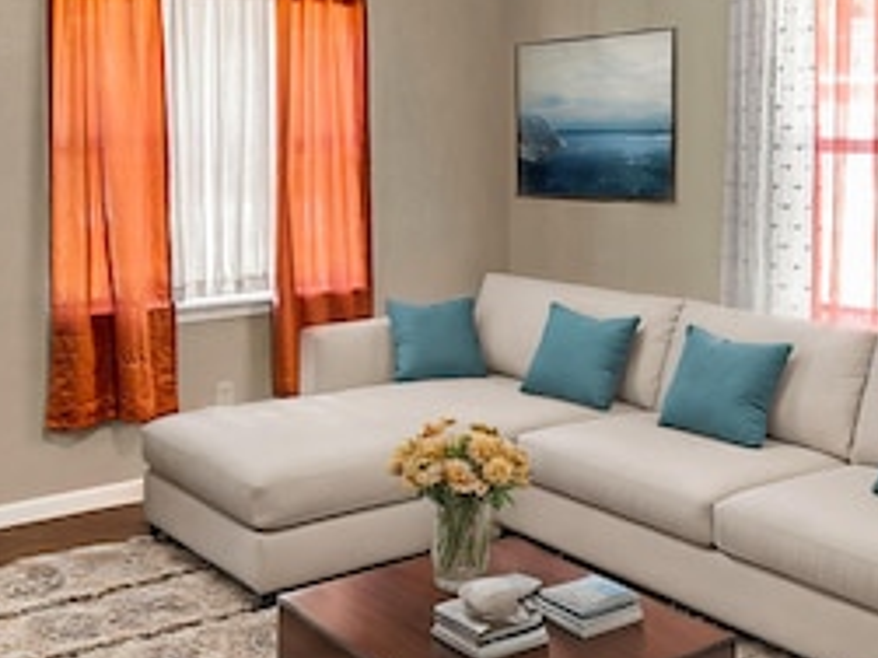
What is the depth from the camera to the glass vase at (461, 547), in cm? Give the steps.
Opposite edges: (454, 505), (453, 593)
Real size across the line of sight ≈ 22.4 cm
Apparent size = √((454 - 453)² + (593 - 505)²) = 88 px
Focal length ≈ 1190 px
Distance from the camera = focal length × real size / apparent size = 1190 × 22.4 / 88 = 302.9 cm
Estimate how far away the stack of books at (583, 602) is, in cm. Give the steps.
Opposite edges: (545, 619), (636, 591)
Real size across the line of sight ≈ 22.6 cm
Apparent size = √((636 - 545)² + (619 - 591)²) = 95 px
Distance from the camera = focal length × real size / apparent size = 1190 × 22.6 / 95 = 283.1 cm
